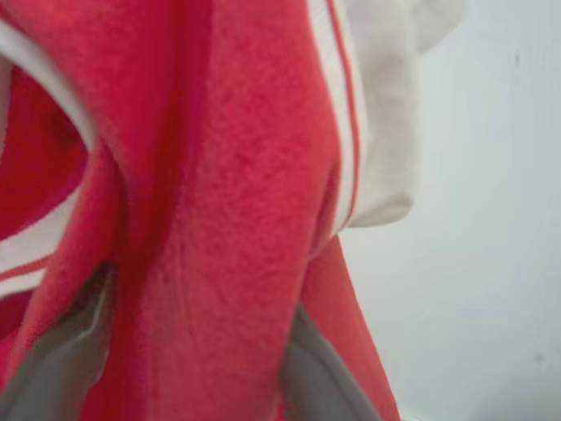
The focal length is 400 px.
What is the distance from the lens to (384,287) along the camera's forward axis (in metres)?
0.596

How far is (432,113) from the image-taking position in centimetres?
52.0

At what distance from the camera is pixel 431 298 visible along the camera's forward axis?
0.575 meters

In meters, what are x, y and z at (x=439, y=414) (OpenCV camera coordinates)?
(0.239, 0.306, 0.606)

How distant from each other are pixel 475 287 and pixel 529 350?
4.08 inches

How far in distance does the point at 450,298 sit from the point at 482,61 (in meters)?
0.289

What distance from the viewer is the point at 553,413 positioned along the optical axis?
1.793 ft

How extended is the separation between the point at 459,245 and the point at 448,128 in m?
0.148

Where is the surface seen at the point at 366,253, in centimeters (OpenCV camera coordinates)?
(12.0, 6.4, 59.4)

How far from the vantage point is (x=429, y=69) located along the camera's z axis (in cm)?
51.1

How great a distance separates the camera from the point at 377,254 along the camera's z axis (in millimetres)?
589

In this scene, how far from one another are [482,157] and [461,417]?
0.372 m

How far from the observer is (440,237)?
0.553 m

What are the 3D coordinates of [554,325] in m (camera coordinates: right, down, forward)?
(0.331, 0.143, 0.527)

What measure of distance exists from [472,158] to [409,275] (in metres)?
0.168

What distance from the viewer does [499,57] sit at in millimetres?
487

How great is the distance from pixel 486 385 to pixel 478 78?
0.399 meters

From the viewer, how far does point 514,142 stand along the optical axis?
1.644ft
